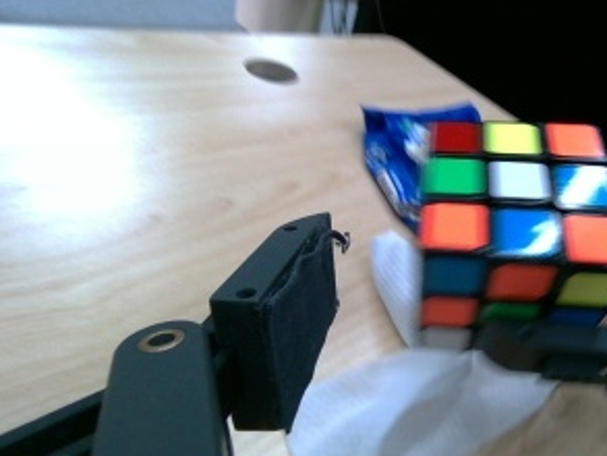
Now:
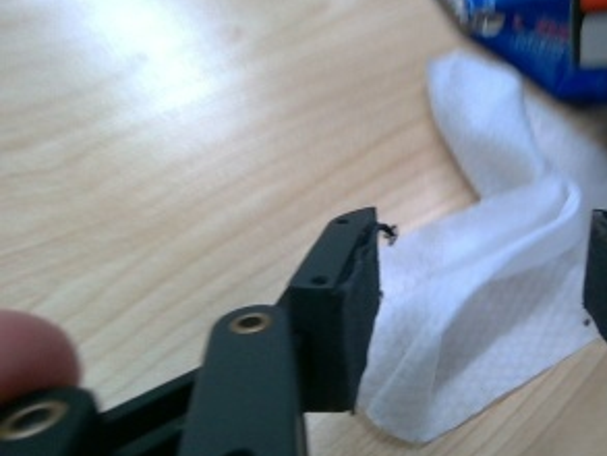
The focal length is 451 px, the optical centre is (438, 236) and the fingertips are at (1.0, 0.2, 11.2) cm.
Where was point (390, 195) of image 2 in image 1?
[342, 338]
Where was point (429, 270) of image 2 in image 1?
[371, 394]
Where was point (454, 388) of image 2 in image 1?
out of view
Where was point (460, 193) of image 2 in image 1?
[392, 338]
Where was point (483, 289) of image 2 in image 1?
[409, 407]
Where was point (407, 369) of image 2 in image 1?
out of view
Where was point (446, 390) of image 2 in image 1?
out of view
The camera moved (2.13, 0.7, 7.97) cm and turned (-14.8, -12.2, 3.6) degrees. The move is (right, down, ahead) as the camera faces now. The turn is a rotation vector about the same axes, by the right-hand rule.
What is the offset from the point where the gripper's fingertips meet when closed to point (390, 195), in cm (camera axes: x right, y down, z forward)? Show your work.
In image 1: (342, 338)
Lens distortion: small
Corrected for the turn = (342, 338) rotated by (14.8, 12.2, -3.6) degrees = (444, 221)
Shift in x = 444 - 390 = 54 px
Pixels from centre = 444 - 438 = 6 px
Depth = (focal length * move right - pixels from centre * move ahead) / shift = (451 * 2.13 - 6 * 7.97) / 54 = (960.63 - 47.82) / 54 = 912.81 / 54 = 16.9 cm
Right of the camera = (x - centre x) * depth / focal length = (390 - 438) * 16.9 / 451 = -1.8 cm
Down from the camera = (y - centre y) * depth / focal length = (195 - 236) * 16.9 / 451 = -1.5 cm
From the fingertips = (right, down, depth) - fingertips = (-1.8, -1.5, 16.9) - (1.0, 0.2, 11.2) = (-2.8, -1.7, 5.7) cm
Between the fingers? no
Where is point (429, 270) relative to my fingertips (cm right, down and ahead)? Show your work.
In image 1: (371, 394)
Lens distortion: small
Corrected for the turn = (371, 394) rotated by (14.8, 12.2, -3.6) degrees = (475, 271)
Shift in x = 475 - 429 = 46 px
Pixels from centre = 475 - 438 = 37 px
Depth = (focal length * move right - pixels from centre * move ahead) / shift = (451 * 2.13 - 37 * 7.97) / 46 = (960.63 - 294.89) / 46 = 665.74 / 46 = 14.5 cm
Right of the camera = (x - centre x) * depth / focal length = (429 - 438) * 14.5 / 451 = -0.3 cm
Down from the camera = (y - centre y) * depth / focal length = (270 - 236) * 14.5 / 451 = 1.1 cm
From the fingertips = (right, down, depth) - fingertips = (-0.3, 1.1, 14.5) - (1.0, 0.2, 11.2) = (-1.3, 0.9, 3.3) cm
Between the fingers? no
